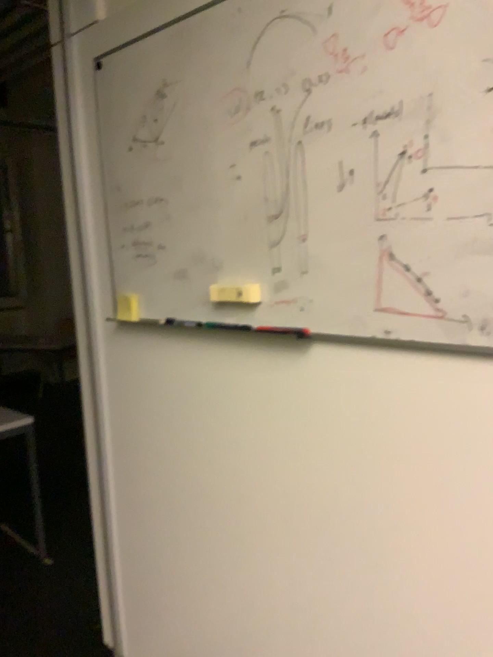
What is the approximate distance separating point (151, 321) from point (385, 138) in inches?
32.9

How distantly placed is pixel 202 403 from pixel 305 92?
812 mm

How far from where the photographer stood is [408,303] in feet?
3.37

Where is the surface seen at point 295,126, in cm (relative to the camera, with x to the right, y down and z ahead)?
(10, -41, 115)

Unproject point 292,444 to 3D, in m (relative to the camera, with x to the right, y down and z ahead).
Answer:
(0.11, 0.29, 1.29)

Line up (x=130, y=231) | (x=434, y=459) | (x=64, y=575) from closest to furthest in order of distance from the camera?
(x=434, y=459) < (x=130, y=231) < (x=64, y=575)

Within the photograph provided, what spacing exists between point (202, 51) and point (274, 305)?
62 cm

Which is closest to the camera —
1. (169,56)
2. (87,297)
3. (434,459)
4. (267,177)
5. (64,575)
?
(434,459)

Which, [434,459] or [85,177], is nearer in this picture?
[434,459]

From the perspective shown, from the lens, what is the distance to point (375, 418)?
1.13 meters

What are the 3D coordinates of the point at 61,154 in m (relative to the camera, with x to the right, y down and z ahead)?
(-0.58, -0.53, 1.76)

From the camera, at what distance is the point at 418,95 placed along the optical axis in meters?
0.96

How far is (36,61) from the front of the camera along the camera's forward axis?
8.15 feet

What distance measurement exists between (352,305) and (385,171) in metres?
0.26

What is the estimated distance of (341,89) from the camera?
3.48 ft

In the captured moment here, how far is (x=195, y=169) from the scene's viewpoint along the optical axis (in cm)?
137

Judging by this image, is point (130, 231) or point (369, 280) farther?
point (130, 231)

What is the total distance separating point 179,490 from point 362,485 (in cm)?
63

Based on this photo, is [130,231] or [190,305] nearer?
[190,305]

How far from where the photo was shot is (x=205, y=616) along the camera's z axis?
63.5 inches

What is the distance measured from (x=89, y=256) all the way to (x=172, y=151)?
1.53 feet

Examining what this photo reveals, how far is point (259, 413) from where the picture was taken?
53.1 inches

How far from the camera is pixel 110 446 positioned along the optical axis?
185cm
